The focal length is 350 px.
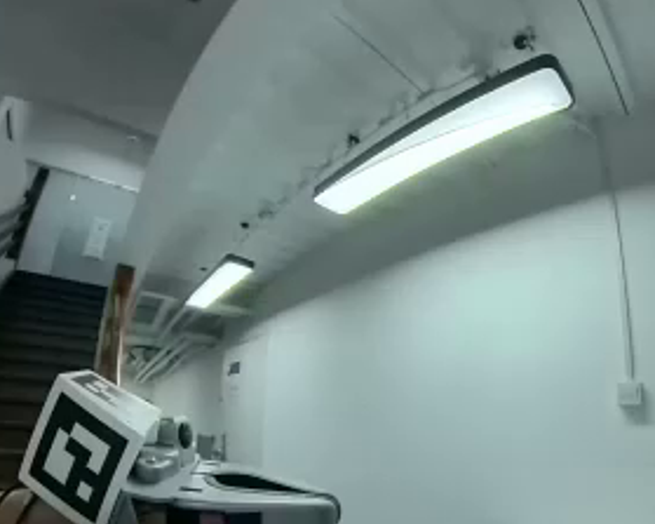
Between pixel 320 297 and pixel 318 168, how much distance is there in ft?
3.038

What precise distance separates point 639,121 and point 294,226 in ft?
6.896

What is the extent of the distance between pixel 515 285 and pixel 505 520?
1.000 meters

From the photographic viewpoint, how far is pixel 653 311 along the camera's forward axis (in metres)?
0.850

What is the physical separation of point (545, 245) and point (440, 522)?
133.7cm

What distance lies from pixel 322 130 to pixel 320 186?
13.48 inches

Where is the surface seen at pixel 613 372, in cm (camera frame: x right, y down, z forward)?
(93.7, 32.3, 88.7)

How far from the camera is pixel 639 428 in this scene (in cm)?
73.6

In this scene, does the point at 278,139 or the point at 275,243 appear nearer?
the point at 278,139

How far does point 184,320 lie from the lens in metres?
3.937

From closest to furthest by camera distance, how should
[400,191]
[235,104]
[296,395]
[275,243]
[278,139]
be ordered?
[235,104], [278,139], [400,191], [296,395], [275,243]

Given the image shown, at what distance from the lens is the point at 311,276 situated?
9.337ft

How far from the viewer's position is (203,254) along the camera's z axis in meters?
3.118

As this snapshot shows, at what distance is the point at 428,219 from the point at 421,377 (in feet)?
2.823

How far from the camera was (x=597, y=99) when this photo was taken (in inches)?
49.96

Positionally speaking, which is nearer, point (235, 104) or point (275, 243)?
point (235, 104)

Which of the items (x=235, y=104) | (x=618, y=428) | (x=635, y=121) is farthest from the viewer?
(x=235, y=104)

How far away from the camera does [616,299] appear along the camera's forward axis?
0.978 meters

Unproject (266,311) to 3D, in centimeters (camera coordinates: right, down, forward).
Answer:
(-54.1, 41.4, 335.8)

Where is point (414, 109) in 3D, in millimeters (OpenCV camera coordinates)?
(337, -693, 1632)

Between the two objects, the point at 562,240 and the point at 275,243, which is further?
the point at 275,243

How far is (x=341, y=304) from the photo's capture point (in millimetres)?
2385

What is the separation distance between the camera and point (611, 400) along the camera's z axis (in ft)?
2.807
